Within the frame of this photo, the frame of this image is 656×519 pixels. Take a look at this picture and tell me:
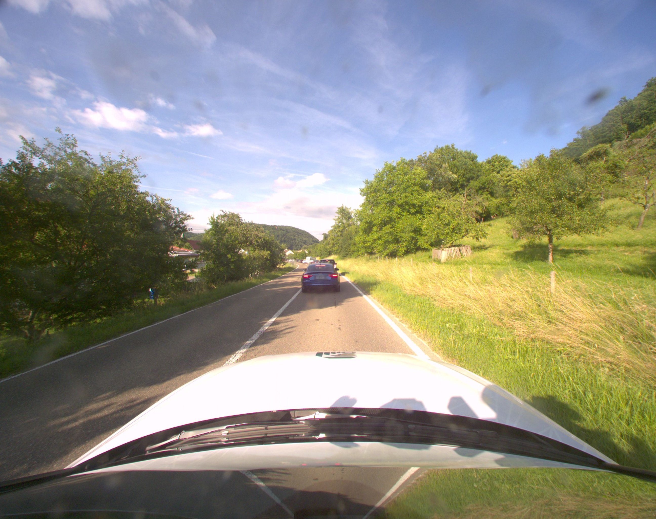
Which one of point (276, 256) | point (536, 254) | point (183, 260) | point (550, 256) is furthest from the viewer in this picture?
point (276, 256)

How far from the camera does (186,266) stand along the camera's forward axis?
10.2m

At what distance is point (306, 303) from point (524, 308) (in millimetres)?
5998

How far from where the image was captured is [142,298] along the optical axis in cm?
874

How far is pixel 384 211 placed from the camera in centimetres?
2635

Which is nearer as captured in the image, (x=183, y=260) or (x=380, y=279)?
(x=183, y=260)

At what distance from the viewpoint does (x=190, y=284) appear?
49.9ft

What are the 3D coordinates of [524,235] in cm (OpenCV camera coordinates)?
(929, -109, 1186)

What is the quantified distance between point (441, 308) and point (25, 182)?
41.1 feet

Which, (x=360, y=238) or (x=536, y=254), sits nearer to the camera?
(x=536, y=254)

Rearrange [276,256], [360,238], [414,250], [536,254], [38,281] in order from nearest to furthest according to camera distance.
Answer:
[38,281] < [536,254] < [414,250] < [360,238] < [276,256]

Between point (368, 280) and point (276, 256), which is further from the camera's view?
point (276, 256)

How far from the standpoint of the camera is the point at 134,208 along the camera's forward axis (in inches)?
331

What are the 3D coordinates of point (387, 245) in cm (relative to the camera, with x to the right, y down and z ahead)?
(617, -141, 2760)

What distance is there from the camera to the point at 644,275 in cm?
811

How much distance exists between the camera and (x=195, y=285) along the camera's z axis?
47.4 feet

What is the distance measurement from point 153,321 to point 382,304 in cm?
657

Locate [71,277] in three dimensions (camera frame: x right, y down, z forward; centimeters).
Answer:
(-723, 53, 681)

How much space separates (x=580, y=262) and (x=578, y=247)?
21.4ft

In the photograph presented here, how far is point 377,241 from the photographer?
28.2m

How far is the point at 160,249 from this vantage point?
26.1ft

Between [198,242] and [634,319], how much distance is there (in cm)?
2013

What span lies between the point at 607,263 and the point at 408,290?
24.8 ft
